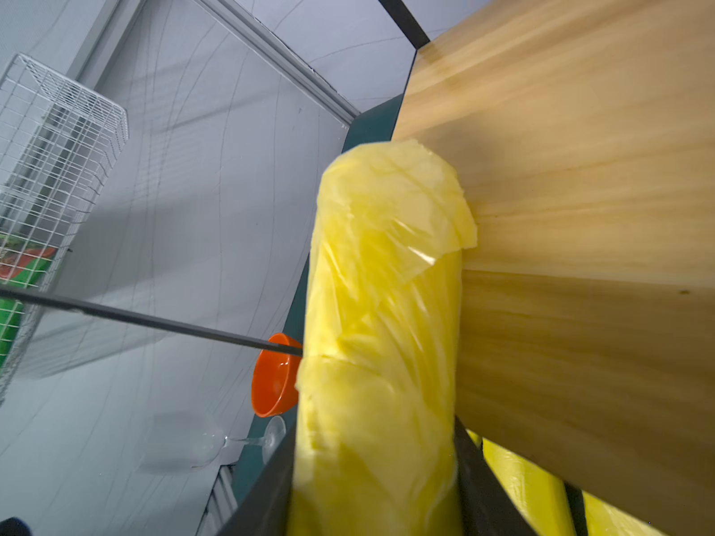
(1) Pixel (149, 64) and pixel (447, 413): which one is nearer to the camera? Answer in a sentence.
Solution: In the comparison between pixel (149, 64) and pixel (447, 413), the closer to the camera is pixel (447, 413).
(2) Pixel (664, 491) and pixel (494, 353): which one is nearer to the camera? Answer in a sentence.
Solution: In the comparison between pixel (664, 491) and pixel (494, 353), the closer to the camera is pixel (664, 491).
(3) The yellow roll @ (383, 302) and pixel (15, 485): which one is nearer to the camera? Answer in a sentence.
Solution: In the comparison between the yellow roll @ (383, 302) and pixel (15, 485), the closer to the camera is the yellow roll @ (383, 302).
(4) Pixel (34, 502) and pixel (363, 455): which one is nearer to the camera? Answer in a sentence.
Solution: In the comparison between pixel (34, 502) and pixel (363, 455), the closer to the camera is pixel (363, 455).
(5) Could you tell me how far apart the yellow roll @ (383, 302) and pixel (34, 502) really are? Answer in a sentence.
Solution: In the real scene, the yellow roll @ (383, 302) and pixel (34, 502) are separated by 0.678 metres, point to point.
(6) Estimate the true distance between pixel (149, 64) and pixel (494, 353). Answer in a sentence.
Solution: The straight-line distance between pixel (149, 64) and pixel (494, 353) is 0.618 metres.
